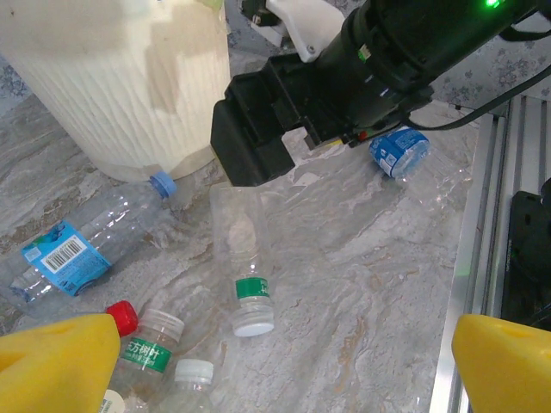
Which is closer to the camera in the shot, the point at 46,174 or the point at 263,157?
the point at 263,157

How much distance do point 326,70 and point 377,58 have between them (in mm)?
36

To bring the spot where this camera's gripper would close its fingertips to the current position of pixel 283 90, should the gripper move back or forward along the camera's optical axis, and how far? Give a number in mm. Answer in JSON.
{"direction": "forward", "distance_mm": 106}

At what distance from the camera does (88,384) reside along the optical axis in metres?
0.082

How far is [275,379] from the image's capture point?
12.60 inches

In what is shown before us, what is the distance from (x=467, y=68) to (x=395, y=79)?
48.0 cm

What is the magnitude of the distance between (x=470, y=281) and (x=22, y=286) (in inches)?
18.06

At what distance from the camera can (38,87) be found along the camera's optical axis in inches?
12.88

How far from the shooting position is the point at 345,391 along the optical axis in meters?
0.313

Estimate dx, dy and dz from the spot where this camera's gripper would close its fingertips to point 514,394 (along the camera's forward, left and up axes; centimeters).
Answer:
(-2.3, -4.8, -0.4)

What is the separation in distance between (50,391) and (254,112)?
6.72 inches

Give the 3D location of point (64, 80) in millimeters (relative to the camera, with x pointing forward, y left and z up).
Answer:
(305, 197, 115)

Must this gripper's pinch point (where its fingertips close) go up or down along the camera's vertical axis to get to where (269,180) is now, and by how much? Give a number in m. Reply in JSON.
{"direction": "up", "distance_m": 0.052}

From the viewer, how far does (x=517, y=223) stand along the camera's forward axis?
0.403 metres

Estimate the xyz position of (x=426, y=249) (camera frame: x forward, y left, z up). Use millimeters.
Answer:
(395, -172, -49)

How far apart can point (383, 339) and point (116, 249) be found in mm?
296

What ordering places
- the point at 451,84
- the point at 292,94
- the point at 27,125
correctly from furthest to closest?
1. the point at 451,84
2. the point at 27,125
3. the point at 292,94

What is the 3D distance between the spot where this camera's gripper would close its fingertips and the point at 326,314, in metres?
0.276

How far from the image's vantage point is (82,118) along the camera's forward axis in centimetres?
34.9

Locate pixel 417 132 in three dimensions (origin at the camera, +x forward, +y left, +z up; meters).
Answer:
(0.415, -0.170, 0.091)

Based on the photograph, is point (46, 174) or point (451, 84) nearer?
point (46, 174)

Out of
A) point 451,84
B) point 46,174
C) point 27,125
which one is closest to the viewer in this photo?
point 46,174

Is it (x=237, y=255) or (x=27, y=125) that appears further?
(x=27, y=125)

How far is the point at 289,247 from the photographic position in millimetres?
399

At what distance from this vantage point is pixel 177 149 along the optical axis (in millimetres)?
411

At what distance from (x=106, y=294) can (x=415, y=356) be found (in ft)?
1.085

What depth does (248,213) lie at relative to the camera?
0.423m
